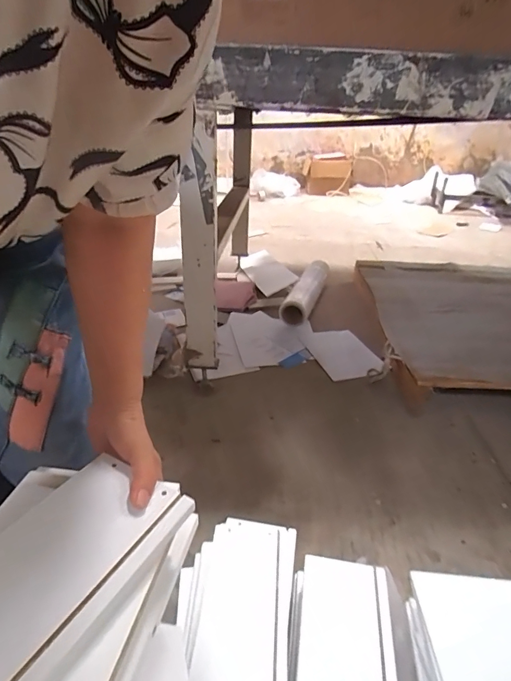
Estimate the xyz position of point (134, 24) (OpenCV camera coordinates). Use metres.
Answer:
(-0.051, -0.133, 0.164)

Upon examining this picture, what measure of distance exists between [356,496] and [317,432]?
19.8cm

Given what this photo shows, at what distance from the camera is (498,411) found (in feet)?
3.689

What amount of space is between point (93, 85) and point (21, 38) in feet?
0.100

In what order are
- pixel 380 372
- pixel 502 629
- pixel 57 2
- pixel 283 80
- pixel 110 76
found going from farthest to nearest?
pixel 380 372 → pixel 283 80 → pixel 502 629 → pixel 110 76 → pixel 57 2

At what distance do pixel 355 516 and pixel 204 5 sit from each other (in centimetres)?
84.9

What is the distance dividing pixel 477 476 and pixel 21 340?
3.167ft

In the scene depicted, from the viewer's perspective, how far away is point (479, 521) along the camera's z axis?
79.4cm

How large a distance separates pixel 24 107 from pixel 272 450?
883mm

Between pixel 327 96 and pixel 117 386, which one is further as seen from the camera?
pixel 327 96

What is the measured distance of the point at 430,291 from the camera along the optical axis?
64.69 inches

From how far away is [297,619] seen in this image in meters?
0.522

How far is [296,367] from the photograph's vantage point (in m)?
1.277

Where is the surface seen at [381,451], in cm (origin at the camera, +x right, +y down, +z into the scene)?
(30.7, 27.0, 95.1)

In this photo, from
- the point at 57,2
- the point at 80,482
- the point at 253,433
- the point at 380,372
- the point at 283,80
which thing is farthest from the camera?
the point at 380,372

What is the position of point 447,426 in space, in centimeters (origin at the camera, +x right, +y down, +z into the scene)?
(50.5, 22.6, 103.3)

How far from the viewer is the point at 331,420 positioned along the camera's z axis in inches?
41.59

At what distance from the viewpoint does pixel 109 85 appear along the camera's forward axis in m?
0.183

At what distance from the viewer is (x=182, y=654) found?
0.445 meters

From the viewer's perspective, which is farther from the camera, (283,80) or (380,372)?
(380,372)

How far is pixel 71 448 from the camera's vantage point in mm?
474

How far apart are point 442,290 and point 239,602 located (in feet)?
4.850

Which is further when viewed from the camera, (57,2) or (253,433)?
(253,433)
